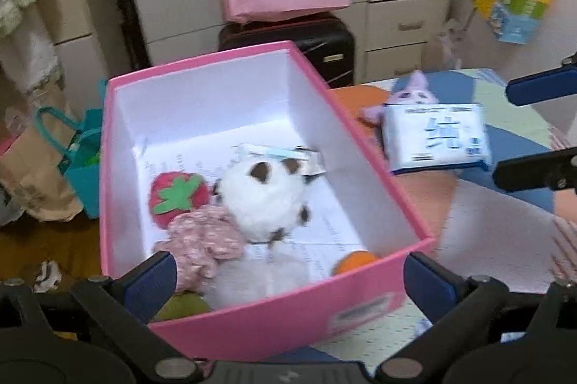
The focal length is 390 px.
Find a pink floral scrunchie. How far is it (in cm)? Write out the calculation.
Position in the image: (204, 240)
Edge pixels: (178, 214), (215, 274)
Size in the image = sqrt((215 - 178)**2 + (274 - 214)**2) = 70 px
Real size ~ 5.1 cm
Depth = focal length * real size / size in the image = 390 * 5.1 / 70 = 28.4 cm
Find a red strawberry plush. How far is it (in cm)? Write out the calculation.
Position in the image: (178, 193)
Edge pixels: (148, 209), (203, 176)
Size in the image = sqrt((203 - 148)**2 + (209 - 176)**2) = 64 px
Real size ~ 6.1 cm
Depth = focal length * real size / size in the image = 390 * 6.1 / 64 = 37.2 cm
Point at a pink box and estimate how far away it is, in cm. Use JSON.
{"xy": [282, 313], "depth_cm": 21.7}
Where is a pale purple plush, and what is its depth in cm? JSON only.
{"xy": [417, 95], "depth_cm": 45.7}
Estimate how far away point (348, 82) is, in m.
1.042
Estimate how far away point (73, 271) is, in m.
1.059
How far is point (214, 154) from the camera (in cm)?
44.3
